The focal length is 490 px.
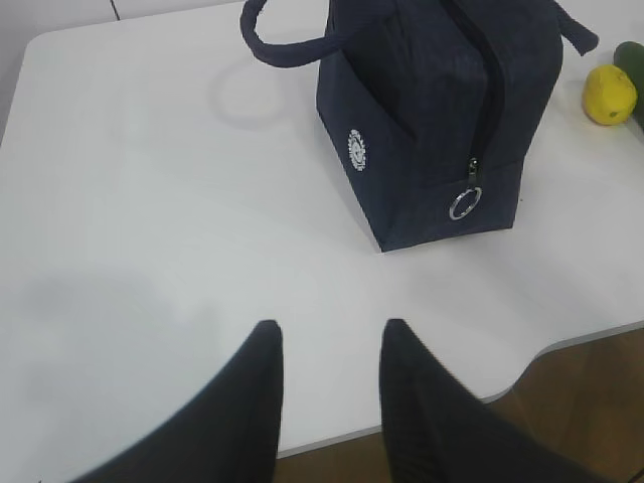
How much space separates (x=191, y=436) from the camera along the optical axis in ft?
0.235

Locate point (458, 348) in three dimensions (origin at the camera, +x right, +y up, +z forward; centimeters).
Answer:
(10.0, -9.1, 36.4)

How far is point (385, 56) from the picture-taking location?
1.037 feet

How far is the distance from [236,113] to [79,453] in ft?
1.145

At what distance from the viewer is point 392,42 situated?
303 mm

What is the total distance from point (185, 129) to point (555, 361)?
405mm

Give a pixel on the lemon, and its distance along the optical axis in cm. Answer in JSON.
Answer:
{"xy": [611, 93], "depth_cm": 49.6}

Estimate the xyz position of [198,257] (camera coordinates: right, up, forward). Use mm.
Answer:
(-105, -27, 421)

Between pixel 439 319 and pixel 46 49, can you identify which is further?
pixel 46 49

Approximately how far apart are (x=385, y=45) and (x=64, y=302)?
1.023 ft

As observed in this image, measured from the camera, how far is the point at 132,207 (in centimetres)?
45.7

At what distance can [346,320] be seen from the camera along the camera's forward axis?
38.1 centimetres

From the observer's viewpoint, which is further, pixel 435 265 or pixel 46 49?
pixel 46 49

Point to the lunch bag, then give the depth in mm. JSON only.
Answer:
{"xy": [433, 112], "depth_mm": 308}

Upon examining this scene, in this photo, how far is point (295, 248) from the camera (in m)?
0.424

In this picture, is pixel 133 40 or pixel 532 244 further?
pixel 133 40

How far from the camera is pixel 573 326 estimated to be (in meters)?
0.373

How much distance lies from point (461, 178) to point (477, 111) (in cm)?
5.5

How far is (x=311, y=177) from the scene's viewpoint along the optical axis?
1.558 ft
